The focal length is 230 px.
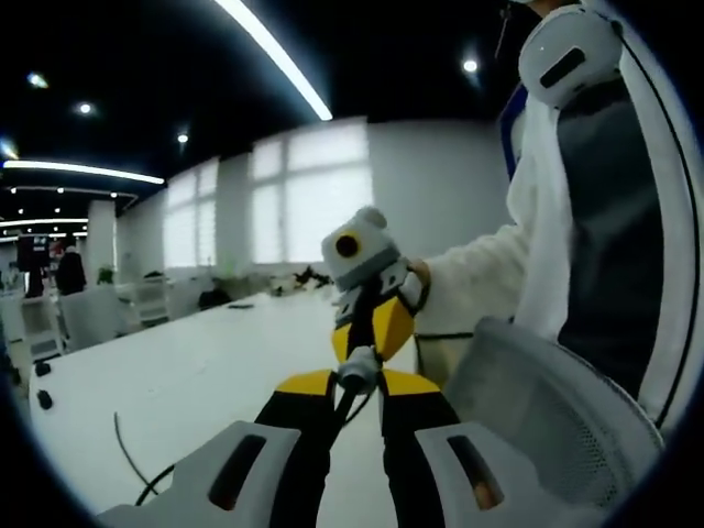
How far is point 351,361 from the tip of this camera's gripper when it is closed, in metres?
0.01

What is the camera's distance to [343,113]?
2.42 metres

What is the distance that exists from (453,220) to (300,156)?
1.94 meters

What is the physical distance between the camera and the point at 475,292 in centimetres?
30.8

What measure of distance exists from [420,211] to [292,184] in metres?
1.54

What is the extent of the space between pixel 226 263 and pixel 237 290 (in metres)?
0.63

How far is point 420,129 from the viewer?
2284 millimetres

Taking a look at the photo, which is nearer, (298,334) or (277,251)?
(298,334)

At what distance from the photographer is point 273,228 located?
2714mm

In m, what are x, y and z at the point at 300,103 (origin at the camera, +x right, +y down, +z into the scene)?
(-0.677, -2.018, 2.333)

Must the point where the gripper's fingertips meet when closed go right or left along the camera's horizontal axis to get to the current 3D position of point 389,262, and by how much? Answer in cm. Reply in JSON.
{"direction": "right", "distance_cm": 3.3}

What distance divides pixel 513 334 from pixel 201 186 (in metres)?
3.91

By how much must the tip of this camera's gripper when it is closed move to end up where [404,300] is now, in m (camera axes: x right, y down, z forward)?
(0.034, -0.032, 0.060)

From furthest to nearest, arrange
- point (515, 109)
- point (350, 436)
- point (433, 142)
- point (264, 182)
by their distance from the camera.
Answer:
point (264, 182) > point (433, 142) > point (515, 109) > point (350, 436)

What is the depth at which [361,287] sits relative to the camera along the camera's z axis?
9.44 inches

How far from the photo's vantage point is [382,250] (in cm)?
23.9

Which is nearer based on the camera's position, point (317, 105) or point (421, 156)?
point (317, 105)

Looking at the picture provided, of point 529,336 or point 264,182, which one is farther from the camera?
point 264,182

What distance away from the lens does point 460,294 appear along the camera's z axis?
1.012 ft

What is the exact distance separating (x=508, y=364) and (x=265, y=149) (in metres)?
3.26

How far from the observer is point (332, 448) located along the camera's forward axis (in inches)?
11.64

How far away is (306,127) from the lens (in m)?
2.54

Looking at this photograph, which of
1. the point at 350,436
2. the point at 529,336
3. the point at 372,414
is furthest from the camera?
the point at 372,414

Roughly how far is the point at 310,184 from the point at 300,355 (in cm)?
231.1

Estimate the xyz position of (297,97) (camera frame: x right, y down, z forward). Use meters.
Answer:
(-0.695, -2.032, 2.206)

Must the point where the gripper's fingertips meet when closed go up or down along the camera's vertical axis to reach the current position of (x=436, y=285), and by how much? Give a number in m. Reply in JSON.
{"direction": "up", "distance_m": 0.032}

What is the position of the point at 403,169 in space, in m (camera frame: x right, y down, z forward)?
(0.525, -1.058, 2.373)
